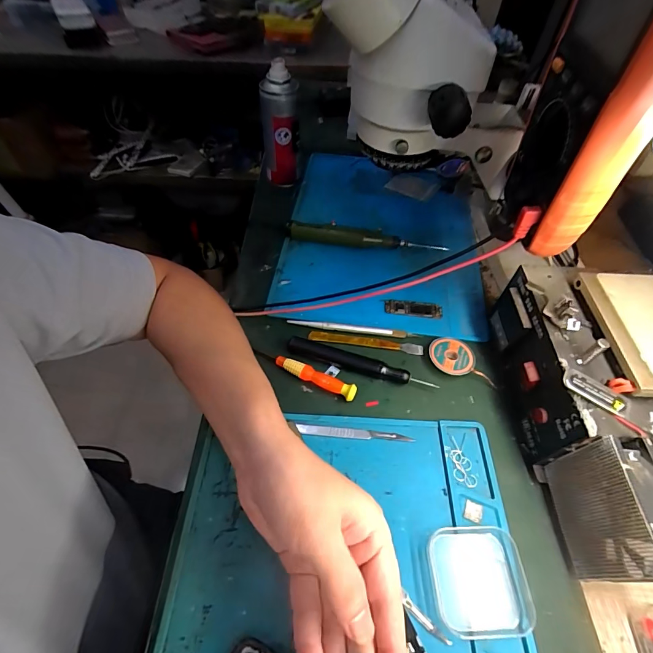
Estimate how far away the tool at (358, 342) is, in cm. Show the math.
Edges: (309, 334), (423, 350)
Actual span parallel to the image plane ≈ 12.3 cm
Span in the image = √((423 - 309)² + (350 - 334)²) = 115 px
Focal length ≈ 360 px
Depth = focal length · actual span / span in the image = 360 · 12.3 / 115 = 38.5 cm
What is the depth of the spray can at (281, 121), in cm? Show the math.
Edges: (277, 58), (281, 185)
Actual span parallel to the image plane ≈ 18.0 cm
Span in the image = √((281 - 277)² + (185 - 58)²) = 127 px
Depth = focal length · actual span / span in the image = 360 · 18.0 / 127 = 51.0 cm
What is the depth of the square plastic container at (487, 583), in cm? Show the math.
Edges: (481, 526), (481, 639)
Actual span parallel to the image plane ≈ 8.1 cm
Span in the image = 639 - 526 = 113 px
Depth = focal length · actual span / span in the image = 360 · 8.1 / 113 = 25.8 cm
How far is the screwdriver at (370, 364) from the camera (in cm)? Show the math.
Edges: (287, 343), (439, 386)
Actual span parallel to the image plane ≈ 15.9 cm
Span in the image = √((439 - 287)² + (386 - 343)²) = 158 px
Depth = focal length · actual span / span in the image = 360 · 15.9 / 158 = 36.2 cm
